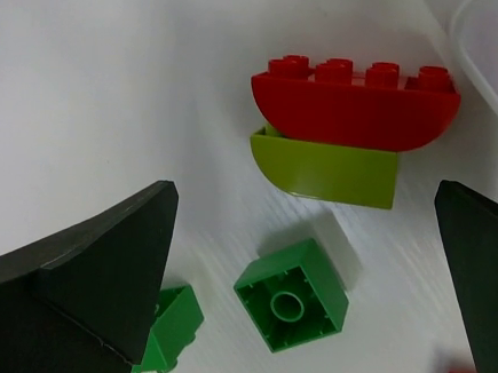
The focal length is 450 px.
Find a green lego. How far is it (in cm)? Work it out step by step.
Pixel: (289, 290)
Edges: (251, 316), (337, 278)
Size in pixels = sqrt((337 - 251)^2 + (316 - 278)^2) = 94 px
Actual size ≈ 3.6 cm
Distance from the camera = focal length * actual size / size in pixels = 450 * 3.6 / 94 = 17.2 cm
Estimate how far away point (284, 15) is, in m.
0.164
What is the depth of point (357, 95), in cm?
13.4
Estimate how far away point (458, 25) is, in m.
0.151
